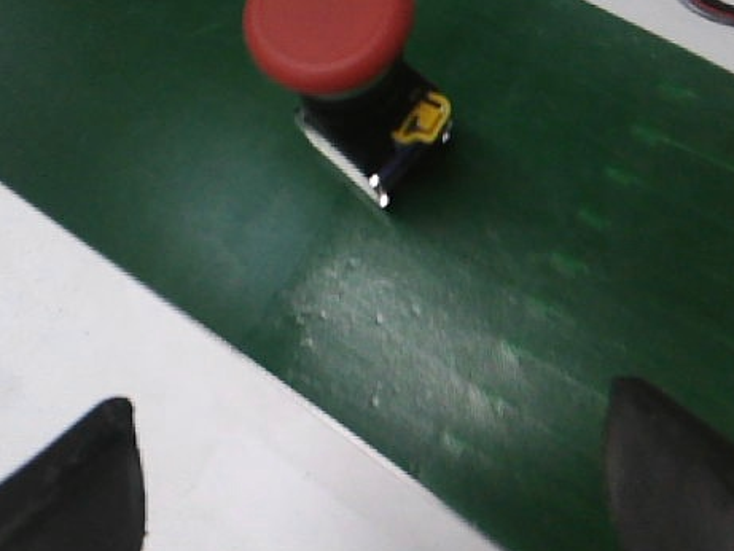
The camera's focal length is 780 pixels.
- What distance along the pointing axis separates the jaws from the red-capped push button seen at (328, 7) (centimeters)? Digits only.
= 7.2
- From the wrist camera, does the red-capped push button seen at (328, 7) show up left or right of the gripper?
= left
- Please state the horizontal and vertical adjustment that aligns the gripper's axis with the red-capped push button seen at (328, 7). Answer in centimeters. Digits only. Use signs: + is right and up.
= [-1.1, 5.8]
